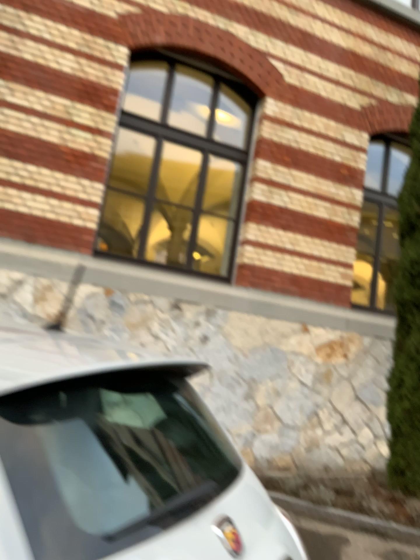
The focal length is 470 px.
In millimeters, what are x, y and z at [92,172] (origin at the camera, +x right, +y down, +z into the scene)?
(-1214, -1046, 4902)

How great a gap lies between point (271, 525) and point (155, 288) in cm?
358

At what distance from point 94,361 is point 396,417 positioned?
12.9 ft

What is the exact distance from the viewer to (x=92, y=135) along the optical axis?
4914 mm

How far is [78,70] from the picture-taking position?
16.0 ft

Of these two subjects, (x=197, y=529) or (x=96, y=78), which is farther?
(x=96, y=78)

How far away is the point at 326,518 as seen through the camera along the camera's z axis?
3963mm

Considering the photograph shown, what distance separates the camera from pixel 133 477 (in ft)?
3.76

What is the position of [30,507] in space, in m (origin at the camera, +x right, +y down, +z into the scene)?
(-0.34, 0.44, 0.90)

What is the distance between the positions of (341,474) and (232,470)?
3417mm

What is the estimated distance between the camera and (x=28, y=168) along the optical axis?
15.2ft

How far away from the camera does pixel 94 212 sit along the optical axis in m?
4.90

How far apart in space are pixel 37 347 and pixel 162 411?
44 centimetres

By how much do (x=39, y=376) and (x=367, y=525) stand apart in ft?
12.5

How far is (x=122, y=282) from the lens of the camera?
478cm

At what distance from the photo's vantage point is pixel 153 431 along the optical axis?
50.5 inches

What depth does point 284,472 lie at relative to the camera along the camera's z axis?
458 centimetres

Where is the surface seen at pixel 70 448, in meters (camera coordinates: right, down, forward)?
(-0.31, 0.38, 1.04)

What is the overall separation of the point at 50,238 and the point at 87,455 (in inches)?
154
